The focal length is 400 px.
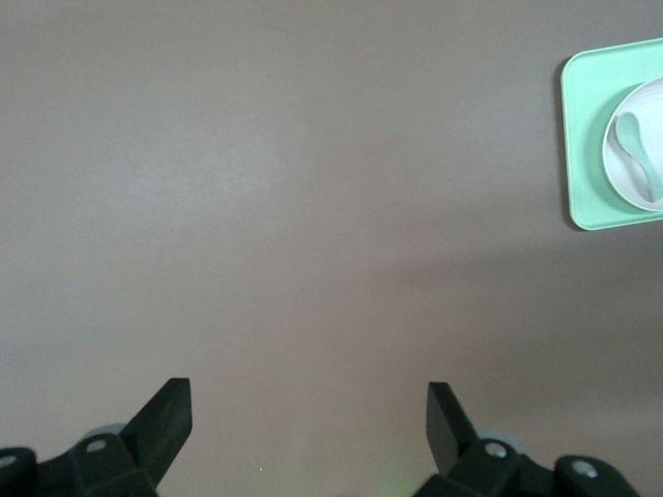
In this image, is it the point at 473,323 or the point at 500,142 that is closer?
the point at 500,142

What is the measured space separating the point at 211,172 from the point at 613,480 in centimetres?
61.3

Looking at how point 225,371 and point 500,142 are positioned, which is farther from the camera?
point 225,371

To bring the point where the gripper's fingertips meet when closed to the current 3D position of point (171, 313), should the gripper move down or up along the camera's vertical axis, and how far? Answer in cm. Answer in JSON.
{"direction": "down", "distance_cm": 3.7}

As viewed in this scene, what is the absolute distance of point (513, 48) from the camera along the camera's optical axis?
59.3 cm

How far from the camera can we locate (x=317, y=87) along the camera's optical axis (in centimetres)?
60.2

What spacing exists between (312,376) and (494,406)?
0.32m

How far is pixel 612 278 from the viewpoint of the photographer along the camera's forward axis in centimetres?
64.6

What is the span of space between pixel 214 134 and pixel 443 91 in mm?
353

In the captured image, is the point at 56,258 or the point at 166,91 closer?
the point at 166,91

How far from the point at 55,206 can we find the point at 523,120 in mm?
742

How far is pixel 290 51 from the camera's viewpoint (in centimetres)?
59.4

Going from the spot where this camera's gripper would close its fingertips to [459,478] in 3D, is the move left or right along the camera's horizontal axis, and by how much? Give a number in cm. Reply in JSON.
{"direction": "right", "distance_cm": 3.8}

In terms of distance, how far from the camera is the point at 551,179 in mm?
622

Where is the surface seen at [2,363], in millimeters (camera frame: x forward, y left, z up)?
(668, 557, -186)

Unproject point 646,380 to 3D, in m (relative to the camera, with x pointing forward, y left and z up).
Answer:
(0.672, -0.527, -0.216)

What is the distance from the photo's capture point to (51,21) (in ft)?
1.93

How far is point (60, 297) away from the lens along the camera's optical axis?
652 millimetres

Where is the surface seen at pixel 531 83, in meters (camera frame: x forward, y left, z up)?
(0.601, -0.297, 0.256)

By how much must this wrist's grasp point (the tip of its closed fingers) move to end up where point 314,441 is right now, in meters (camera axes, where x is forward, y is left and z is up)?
(0.526, 0.025, -0.264)

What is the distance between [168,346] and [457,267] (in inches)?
19.34

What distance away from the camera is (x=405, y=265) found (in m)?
0.64

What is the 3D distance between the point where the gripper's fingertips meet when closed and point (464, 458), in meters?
0.07

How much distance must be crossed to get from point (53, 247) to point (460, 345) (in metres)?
0.68

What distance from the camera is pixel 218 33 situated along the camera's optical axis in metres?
0.59
